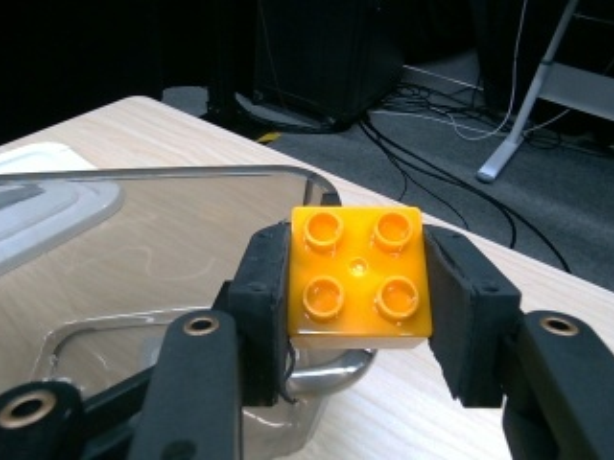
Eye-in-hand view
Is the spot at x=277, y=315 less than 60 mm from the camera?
No.
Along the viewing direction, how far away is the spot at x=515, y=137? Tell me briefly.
I'd estimate 1818 mm.
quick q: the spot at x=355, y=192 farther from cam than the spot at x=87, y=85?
No.
